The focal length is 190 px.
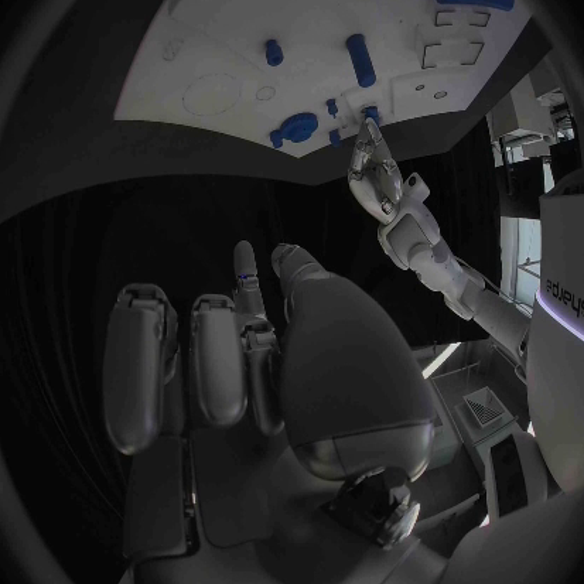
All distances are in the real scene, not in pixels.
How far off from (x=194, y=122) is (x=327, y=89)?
0.552ft

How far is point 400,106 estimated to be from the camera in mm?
228

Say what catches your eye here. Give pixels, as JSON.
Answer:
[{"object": "board", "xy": [221, 43]}]

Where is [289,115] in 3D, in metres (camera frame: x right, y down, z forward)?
(-0.003, -0.206, 0.231)

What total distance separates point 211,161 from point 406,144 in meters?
0.527

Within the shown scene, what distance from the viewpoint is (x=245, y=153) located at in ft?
1.073

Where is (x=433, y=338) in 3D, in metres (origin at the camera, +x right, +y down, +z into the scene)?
(1.074, 0.280, 1.194)

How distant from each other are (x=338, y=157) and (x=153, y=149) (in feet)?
1.562

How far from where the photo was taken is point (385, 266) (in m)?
1.016

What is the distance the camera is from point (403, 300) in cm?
109.7

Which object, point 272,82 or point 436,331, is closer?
point 272,82

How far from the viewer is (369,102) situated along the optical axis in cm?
21.2

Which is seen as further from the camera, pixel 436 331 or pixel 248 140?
pixel 436 331

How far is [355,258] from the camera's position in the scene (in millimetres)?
996

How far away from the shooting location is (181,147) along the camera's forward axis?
223 millimetres

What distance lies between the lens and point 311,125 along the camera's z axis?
0.249 m

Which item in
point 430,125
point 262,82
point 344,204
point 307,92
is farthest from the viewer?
point 344,204

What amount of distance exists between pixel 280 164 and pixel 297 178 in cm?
20.1
